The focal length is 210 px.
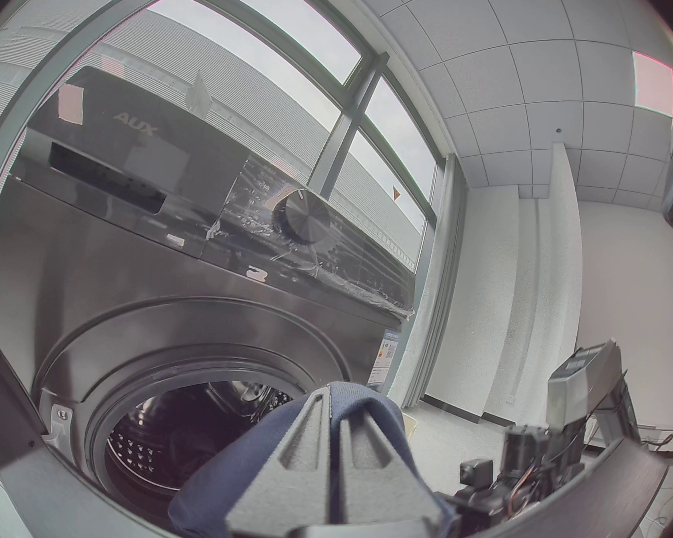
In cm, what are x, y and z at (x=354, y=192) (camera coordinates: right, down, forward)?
(12.2, -52.4, 139.7)

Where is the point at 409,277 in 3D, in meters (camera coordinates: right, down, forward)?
(0.142, 0.015, 0.397)

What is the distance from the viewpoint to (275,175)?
8.05 inches

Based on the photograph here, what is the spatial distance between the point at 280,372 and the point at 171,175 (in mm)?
230

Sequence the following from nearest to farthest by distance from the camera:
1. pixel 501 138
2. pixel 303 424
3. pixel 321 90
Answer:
1. pixel 303 424
2. pixel 321 90
3. pixel 501 138

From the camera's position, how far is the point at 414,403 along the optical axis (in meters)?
1.88

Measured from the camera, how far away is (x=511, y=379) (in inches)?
65.49

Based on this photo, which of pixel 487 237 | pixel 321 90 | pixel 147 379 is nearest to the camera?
pixel 147 379

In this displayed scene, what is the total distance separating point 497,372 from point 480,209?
200.3cm

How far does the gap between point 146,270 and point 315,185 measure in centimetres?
107.3

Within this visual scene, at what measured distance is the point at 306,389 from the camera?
252mm

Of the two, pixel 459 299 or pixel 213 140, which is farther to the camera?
pixel 459 299

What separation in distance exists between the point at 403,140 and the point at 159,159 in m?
2.15

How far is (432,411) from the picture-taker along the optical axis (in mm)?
1812

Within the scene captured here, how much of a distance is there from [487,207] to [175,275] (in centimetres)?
313.8

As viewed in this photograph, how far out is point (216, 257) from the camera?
6.59 inches

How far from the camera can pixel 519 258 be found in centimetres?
197.4

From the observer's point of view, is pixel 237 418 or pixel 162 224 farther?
pixel 237 418

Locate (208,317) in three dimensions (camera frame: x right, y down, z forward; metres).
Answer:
(-0.120, 0.044, 0.173)

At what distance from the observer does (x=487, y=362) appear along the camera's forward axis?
182.1 cm

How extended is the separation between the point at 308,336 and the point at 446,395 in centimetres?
251.3

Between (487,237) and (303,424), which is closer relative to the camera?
(303,424)

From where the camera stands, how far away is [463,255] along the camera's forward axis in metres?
2.36
